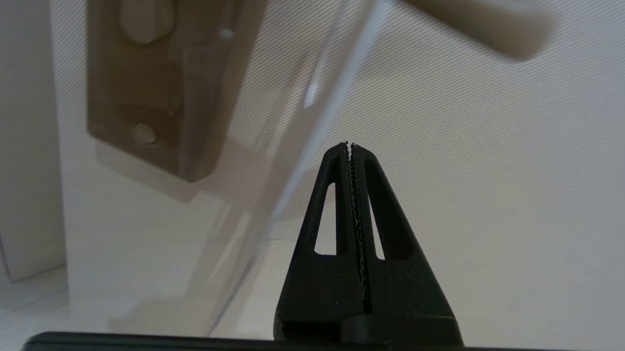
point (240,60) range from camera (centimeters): 16
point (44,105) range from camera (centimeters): 64
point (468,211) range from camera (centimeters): 19
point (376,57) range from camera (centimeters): 15
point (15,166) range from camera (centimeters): 69
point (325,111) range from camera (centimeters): 16
